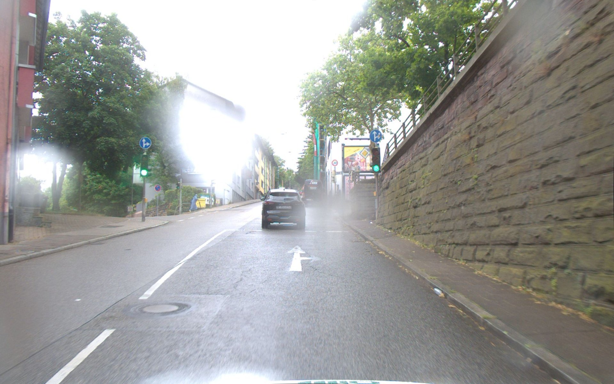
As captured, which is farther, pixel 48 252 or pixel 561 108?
pixel 48 252

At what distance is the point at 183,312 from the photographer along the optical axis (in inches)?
268

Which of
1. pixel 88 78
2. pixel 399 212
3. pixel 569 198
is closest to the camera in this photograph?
pixel 569 198

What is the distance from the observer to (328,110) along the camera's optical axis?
27.9 m

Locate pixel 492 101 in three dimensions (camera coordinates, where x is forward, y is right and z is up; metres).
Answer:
(10.61, 3.72, 1.71)

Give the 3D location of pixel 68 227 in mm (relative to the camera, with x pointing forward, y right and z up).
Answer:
(21196, -9991, -1517)

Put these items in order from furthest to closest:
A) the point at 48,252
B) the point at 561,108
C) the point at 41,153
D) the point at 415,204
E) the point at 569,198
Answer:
the point at 41,153 > the point at 415,204 > the point at 48,252 > the point at 561,108 > the point at 569,198

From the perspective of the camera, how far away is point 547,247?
732 centimetres

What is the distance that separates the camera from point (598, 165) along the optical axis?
6.31 metres

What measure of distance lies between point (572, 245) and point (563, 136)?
1.58m

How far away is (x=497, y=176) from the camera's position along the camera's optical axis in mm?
9685

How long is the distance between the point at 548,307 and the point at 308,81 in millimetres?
24386

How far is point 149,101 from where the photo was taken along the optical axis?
33479 millimetres

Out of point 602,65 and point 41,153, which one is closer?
point 602,65

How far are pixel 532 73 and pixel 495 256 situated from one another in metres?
3.06

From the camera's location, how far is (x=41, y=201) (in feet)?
92.9

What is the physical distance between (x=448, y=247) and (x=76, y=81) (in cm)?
2510

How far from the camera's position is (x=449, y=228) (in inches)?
473

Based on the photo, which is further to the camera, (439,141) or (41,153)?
(41,153)

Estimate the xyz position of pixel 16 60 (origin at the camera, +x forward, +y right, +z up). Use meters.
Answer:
(15.37, -8.81, 3.65)

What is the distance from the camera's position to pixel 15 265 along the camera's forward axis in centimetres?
1156

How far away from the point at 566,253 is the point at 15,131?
15.0 meters

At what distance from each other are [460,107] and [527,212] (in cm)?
545
